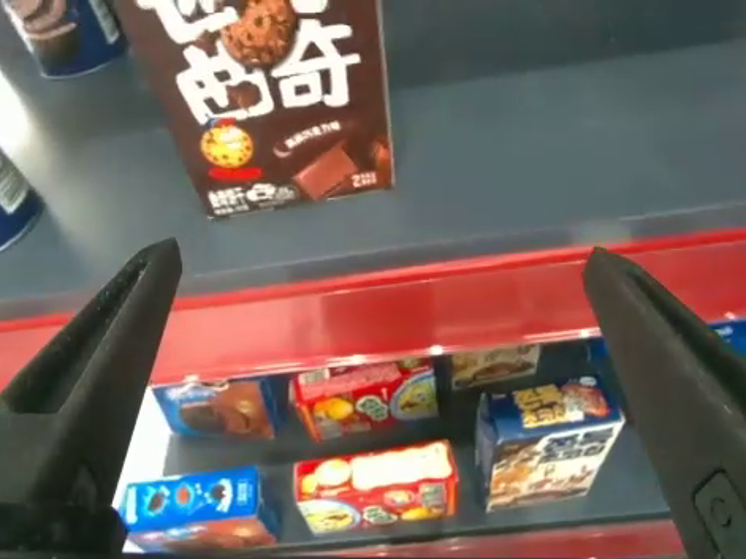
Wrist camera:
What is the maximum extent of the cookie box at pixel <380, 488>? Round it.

Around 15 cm long.

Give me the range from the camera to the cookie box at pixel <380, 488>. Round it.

The camera is 49 cm from the cookie box at pixel <380, 488>.

